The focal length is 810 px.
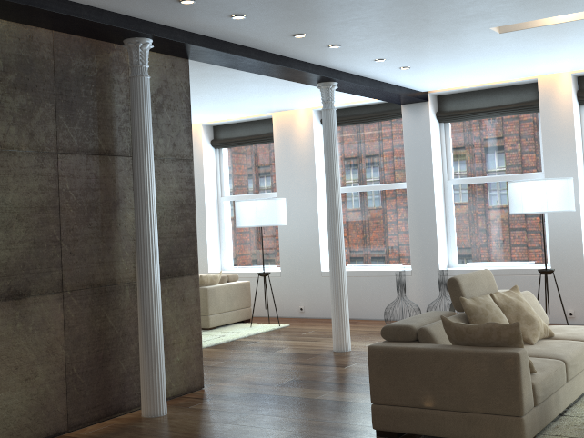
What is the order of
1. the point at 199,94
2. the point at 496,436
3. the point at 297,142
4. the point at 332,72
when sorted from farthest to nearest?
the point at 297,142 → the point at 199,94 → the point at 332,72 → the point at 496,436

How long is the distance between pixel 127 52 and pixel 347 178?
568cm

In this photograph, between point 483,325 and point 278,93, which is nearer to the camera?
point 483,325

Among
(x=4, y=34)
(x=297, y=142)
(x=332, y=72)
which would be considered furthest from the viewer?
(x=297, y=142)

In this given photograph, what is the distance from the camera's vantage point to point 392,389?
5202 mm

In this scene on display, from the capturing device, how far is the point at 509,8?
247 inches

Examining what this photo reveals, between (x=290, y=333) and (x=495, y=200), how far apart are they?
315 centimetres

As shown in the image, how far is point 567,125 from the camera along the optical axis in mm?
9631

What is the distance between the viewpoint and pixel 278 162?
11883 millimetres

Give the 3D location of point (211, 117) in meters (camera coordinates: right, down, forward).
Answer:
(-1.19, -1.50, 11.85)

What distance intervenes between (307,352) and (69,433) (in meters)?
3.43

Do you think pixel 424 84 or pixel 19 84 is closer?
pixel 19 84

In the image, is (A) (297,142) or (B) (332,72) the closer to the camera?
(B) (332,72)

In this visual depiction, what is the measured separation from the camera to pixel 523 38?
7421mm

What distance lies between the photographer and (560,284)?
9745mm

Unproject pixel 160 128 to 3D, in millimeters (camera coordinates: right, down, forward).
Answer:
(-1107, -763, 6766)

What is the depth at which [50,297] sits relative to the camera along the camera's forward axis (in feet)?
18.8

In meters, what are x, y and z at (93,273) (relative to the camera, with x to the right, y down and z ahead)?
(-1.49, 0.40, 6.07)

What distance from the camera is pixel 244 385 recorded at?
7153mm

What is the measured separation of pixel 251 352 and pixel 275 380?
1.66 m

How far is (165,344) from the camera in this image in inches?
264

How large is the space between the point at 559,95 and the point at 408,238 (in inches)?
111

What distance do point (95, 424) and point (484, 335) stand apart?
294 cm
